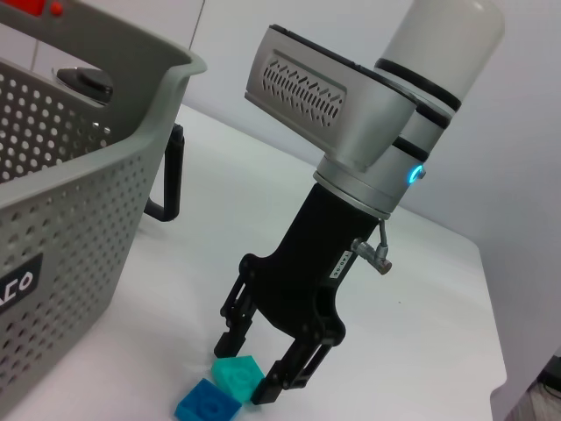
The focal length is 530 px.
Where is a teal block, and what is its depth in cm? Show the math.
Position in the image: (238, 374)
Edges: (217, 360), (256, 386)
Span in the image = sqrt((256 - 217)^2 + (386 - 360)^2) = 47 px
True span ≈ 3.3 cm
Distance = focal length * true span / span in the image = 530 * 3.3 / 47 = 37.2 cm
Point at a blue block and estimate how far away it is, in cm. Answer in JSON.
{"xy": [205, 403], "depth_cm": 33.7}
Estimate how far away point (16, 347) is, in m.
0.254
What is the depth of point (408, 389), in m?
0.451
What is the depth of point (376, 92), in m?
0.257
